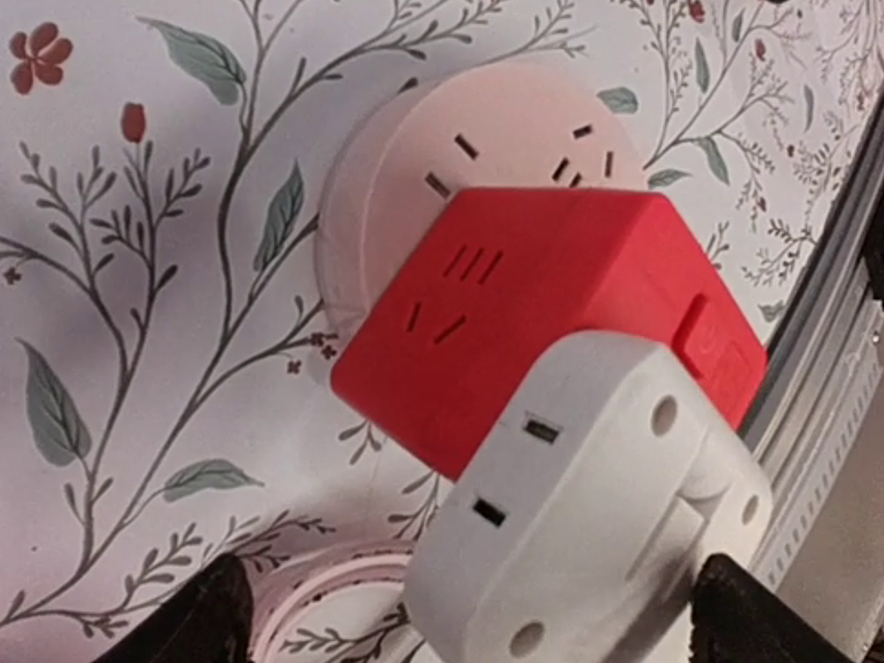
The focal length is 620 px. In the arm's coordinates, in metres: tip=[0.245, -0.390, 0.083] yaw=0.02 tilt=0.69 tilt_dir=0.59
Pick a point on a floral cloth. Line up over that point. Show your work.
Floral cloth: pixel (121, 137)
Where the gripper would land: (472, 596)
Offset right in the picture ≈ -0.044 m
Offset up in the picture ≈ 0.082 m
Picture right, in the arm's axes = (cos(yaw), sin(yaw)) = (cos(0.02), sin(0.02)) = (1.000, 0.020)
Picture up, in the arm's axes = (-sin(yaw), cos(yaw)) = (-0.020, 1.000)
Move = offset right × picture right + offset up × picture up = -0.044 × (1.000, 0.020) + 0.082 × (-0.020, 1.000) = (-0.046, 0.081) m
New position = tip + move = (0.245, -0.390) + (-0.046, 0.081) = (0.199, -0.309) m
Length of the move = √((-0.046)² + 0.081²) = 0.093 m
Lined up already (within 0.02 m)? 0.093 ≥ 0.02, so no
